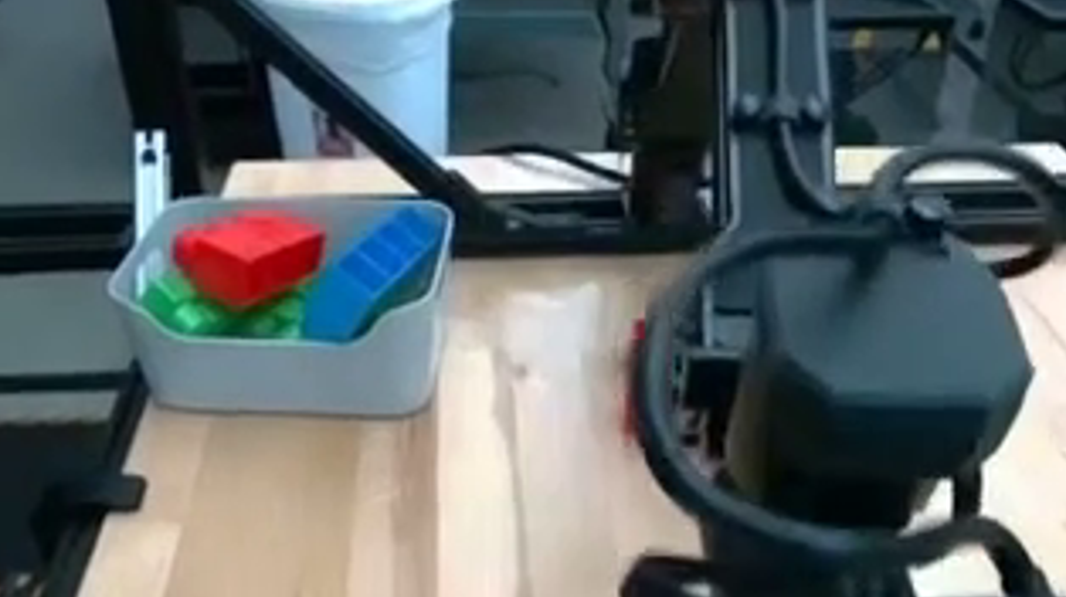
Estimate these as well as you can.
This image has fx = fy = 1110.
Q: Before I do anything, I need to know how wide the red block at (x=249, y=256) is. Give it in mm. Tell me briefly.
A: 85 millimetres, roughly.
Q: Estimate the camera's range to the red block at (x=249, y=256). Give it in mm. Tell me briefly.
A: Approximately 656 millimetres.
